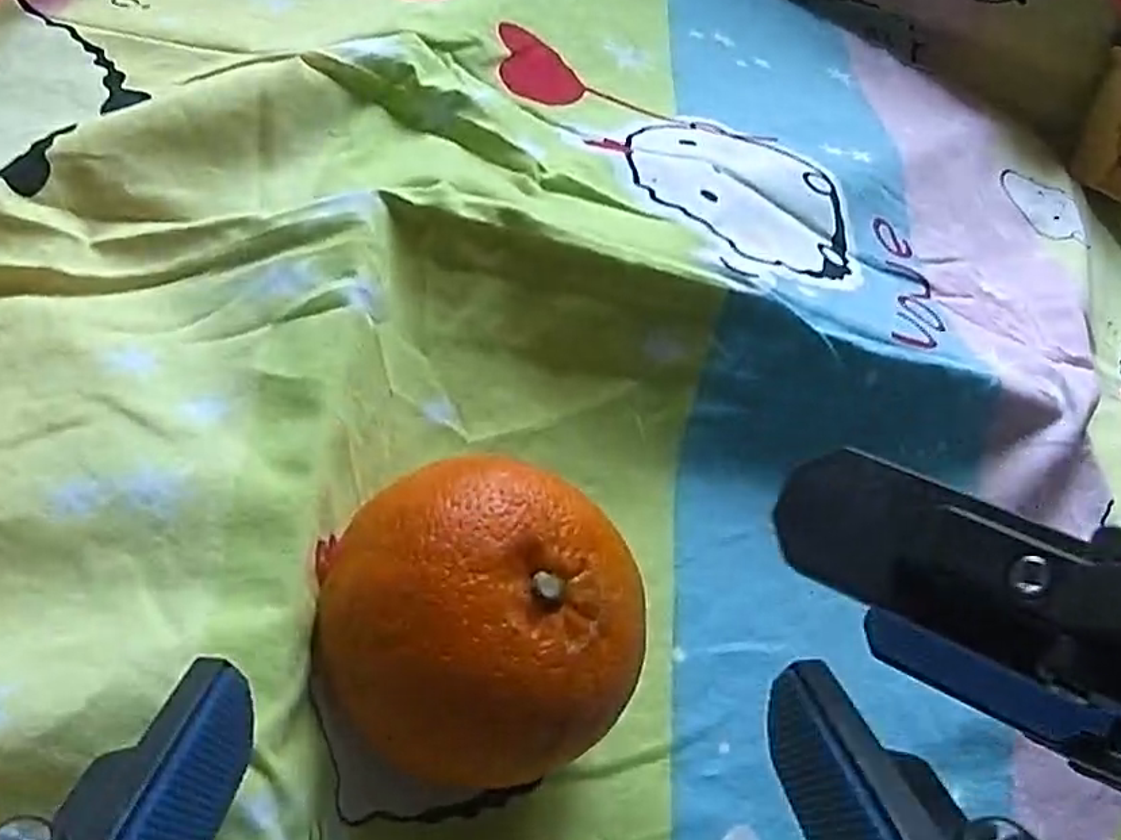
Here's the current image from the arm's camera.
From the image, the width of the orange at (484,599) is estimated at 0.06 metres.
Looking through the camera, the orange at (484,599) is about 0.13 metres away.
